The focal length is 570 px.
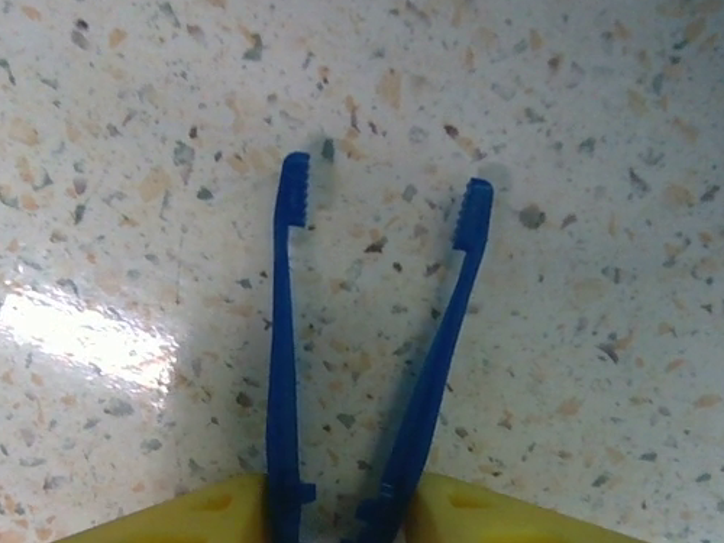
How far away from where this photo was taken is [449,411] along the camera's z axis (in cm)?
8.9

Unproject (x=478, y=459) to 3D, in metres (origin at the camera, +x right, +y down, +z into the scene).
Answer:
(0.019, 0.030, 0.091)

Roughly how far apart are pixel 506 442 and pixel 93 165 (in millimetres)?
76

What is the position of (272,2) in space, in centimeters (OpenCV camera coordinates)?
(-1.2, -3.6, 7.7)

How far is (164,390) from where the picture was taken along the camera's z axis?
0.087m

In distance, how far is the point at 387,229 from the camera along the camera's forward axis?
83 mm

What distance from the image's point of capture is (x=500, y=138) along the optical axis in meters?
0.081

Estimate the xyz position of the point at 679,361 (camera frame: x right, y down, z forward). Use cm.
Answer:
(4.8, 1.4, 8.8)

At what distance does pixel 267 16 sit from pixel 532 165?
42 mm

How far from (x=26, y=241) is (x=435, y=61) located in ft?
0.213

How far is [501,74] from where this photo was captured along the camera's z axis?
3.13 inches

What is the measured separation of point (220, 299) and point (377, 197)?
28 mm

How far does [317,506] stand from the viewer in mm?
91

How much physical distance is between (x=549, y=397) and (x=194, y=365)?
55mm

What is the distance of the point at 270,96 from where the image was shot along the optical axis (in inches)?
3.11

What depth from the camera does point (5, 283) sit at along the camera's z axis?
0.083m

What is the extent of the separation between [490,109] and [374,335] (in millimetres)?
36

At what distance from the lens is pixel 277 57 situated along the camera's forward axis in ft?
0.256
